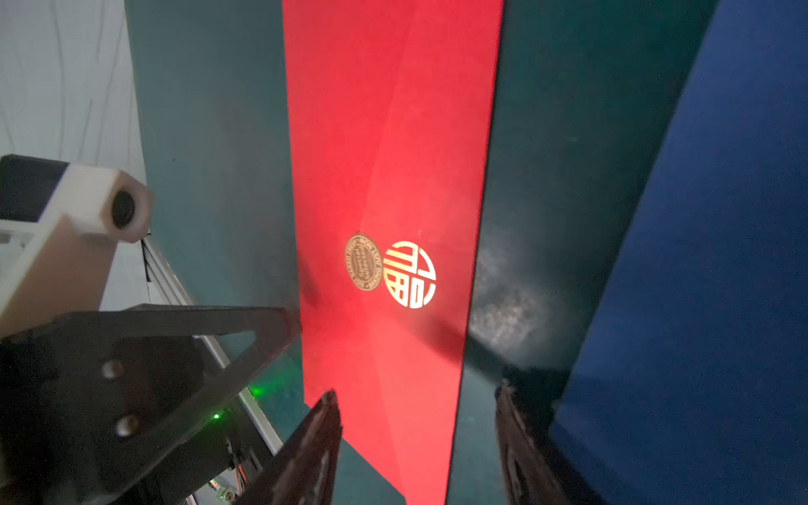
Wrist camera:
**To get to the gold emblem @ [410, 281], does the red envelope need to travel up or down in the frame?
1) down
2) up**
1) down

**For moving the red envelope to the gold seal, state the direction in the image: up or down.
1) down
2) up**
1) down

**gripper right or left of the gold seal?
1) right
2) left**
1) right

